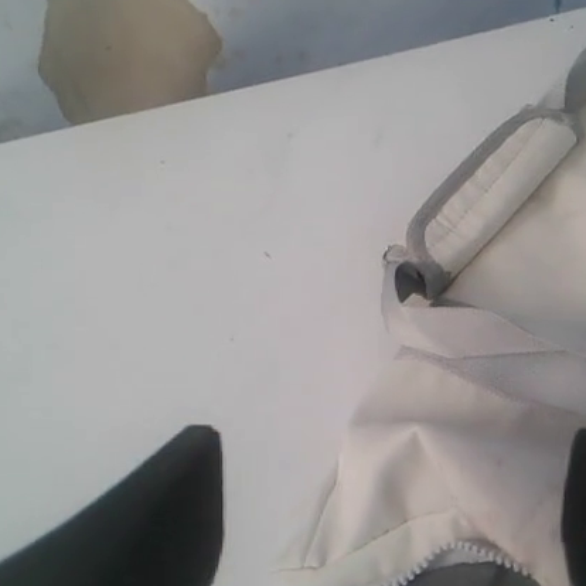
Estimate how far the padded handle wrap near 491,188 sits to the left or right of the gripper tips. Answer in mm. Right by 56 millimetres
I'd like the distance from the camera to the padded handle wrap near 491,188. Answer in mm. About 392 millimetres
